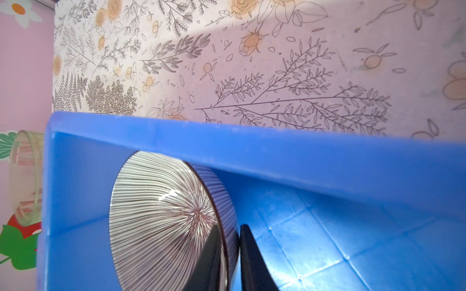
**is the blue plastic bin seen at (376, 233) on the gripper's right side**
yes

